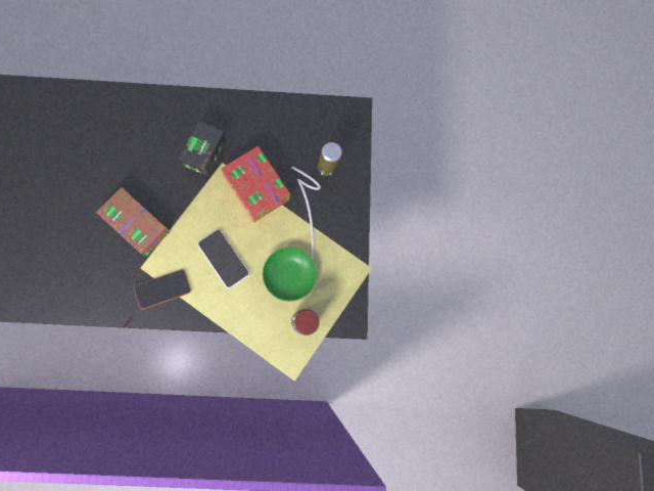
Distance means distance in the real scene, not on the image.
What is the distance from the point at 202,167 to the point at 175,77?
1.345 metres

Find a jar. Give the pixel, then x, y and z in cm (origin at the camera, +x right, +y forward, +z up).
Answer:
(305, 321), at (-5.6, 117.0, -19.2)

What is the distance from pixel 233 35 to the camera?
2431 millimetres

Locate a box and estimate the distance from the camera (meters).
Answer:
(202,148), 1.276 meters

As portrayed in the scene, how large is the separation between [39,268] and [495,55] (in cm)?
242.6

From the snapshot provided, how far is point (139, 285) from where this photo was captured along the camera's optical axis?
1.252 m

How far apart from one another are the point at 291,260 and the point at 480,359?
54.86 inches

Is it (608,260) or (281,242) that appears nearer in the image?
(281,242)

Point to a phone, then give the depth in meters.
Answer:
(161, 288), 1.259 meters

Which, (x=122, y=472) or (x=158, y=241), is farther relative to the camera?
(x=158, y=241)

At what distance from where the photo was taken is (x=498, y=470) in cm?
223.7

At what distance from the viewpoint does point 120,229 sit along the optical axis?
4.003 ft

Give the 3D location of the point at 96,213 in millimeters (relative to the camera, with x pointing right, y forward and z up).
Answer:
(-657, 1278, 92)

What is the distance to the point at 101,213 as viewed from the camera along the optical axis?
1221mm

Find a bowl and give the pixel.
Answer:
(289, 274)

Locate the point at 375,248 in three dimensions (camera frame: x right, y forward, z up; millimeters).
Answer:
(238, 2337, -13)

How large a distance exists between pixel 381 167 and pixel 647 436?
5.910ft

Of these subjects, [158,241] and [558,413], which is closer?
[158,241]

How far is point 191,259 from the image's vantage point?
1.289 m

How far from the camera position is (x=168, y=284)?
1.262 meters

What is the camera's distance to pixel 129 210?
1231mm
